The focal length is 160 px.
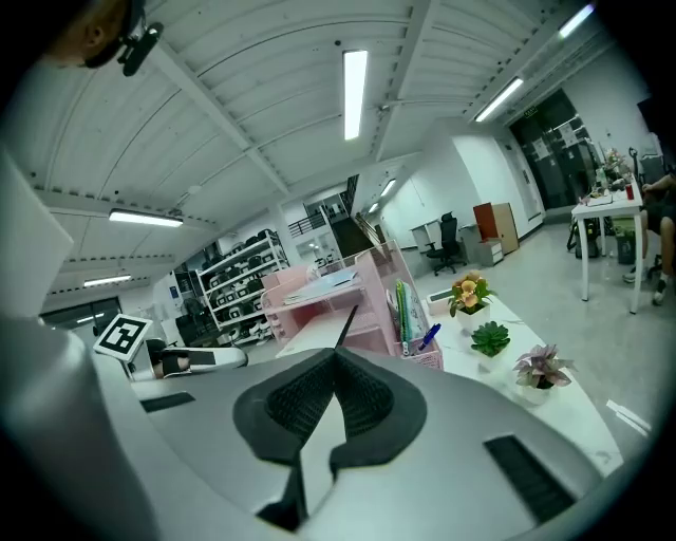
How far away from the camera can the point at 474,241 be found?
2380mm

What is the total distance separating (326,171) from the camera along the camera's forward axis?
3.109m

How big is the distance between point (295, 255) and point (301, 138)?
2170mm

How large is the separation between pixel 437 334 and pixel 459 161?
343.8 centimetres

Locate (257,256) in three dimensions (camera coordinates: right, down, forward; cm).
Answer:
(-164.3, -24.4, 306.7)

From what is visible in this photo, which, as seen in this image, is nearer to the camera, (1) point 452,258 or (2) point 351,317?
(2) point 351,317

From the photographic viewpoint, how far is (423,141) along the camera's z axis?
2767 millimetres

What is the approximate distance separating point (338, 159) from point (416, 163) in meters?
2.087

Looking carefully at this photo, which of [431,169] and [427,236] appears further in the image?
[427,236]

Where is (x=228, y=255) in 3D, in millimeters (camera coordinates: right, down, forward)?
(-2387, -284, 3109)

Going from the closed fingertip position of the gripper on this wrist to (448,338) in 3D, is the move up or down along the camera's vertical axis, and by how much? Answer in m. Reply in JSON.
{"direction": "down", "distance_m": 0.131}

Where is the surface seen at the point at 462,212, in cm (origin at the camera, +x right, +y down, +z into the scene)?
(255.4, -113.1, 268.2)

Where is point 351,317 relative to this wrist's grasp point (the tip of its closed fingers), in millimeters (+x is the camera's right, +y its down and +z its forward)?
(39, 62, 254)

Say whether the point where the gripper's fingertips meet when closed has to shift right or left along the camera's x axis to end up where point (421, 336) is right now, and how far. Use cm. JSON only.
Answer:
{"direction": "right", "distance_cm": 19.9}

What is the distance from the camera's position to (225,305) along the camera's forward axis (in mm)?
3099

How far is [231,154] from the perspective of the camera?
169.1 centimetres

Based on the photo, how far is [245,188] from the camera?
259.5 cm

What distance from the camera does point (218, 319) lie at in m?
3.152

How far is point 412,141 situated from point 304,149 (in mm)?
2347

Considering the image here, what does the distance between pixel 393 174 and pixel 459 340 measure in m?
5.027

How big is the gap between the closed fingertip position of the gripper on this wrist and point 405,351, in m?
0.266

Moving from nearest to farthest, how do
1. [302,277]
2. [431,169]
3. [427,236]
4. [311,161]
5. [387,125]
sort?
1. [302,277]
2. [387,125]
3. [311,161]
4. [431,169]
5. [427,236]

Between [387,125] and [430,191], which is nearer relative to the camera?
[387,125]

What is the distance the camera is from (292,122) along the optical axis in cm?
160.6

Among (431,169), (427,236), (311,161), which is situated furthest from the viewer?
(427,236)

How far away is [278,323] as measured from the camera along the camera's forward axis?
43.6 centimetres

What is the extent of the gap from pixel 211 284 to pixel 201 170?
2541mm
